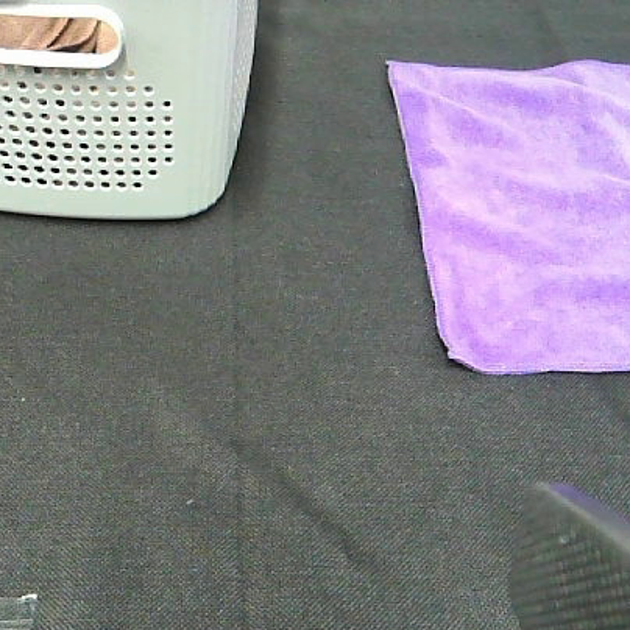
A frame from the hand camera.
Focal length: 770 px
<question>Do you know how far the fingertips are from the grey perforated basket at (x=70, y=125)? Tell me briefly.</question>
<answer>Approximately 377 millimeters.</answer>
